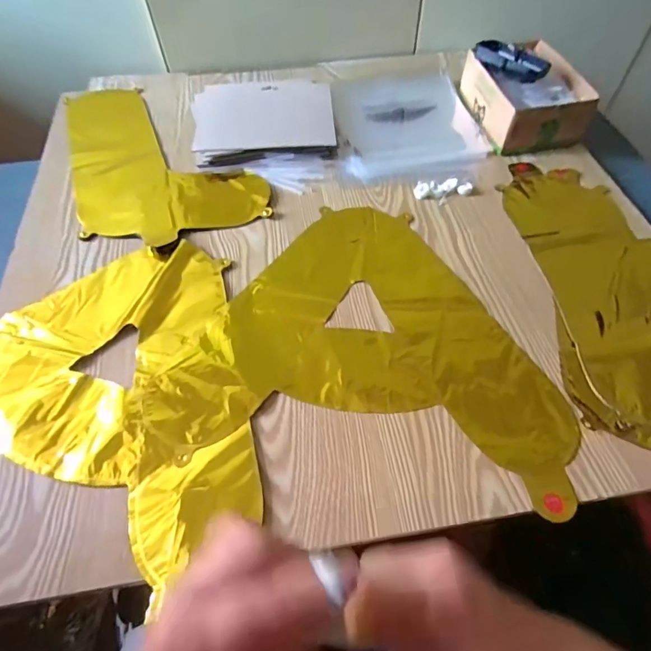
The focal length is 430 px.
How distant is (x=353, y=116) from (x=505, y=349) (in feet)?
1.497

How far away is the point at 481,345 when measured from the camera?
451mm

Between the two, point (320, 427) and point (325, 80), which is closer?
point (320, 427)

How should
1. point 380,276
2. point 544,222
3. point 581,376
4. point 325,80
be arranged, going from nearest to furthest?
point 581,376
point 380,276
point 544,222
point 325,80

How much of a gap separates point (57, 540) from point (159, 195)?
16.87 inches

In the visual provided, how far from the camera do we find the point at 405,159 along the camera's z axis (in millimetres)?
639

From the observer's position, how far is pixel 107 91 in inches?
29.39

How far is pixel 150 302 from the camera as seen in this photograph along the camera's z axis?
1.581 feet

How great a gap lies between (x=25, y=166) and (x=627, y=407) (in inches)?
35.66

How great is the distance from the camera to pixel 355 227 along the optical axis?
55.1cm

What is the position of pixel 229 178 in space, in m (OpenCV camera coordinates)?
(-0.138, -0.210, 0.614)

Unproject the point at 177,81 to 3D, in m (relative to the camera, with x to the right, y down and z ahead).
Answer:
(-0.260, -0.429, 0.754)

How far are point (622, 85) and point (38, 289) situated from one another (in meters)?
1.238

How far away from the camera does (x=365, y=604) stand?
0.218 m

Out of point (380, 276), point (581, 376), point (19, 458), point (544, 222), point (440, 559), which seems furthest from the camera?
point (544, 222)

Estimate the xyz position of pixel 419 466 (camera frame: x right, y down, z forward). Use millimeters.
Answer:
(83, 125, 379)

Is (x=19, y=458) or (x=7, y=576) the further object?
(x=19, y=458)

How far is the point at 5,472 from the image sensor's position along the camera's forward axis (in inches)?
14.94

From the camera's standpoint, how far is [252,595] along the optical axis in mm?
181

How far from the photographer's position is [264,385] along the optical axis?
16.71 inches

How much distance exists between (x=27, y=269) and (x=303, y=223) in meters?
0.348

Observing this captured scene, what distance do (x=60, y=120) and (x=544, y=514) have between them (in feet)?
2.846

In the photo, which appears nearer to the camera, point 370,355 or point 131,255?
point 370,355
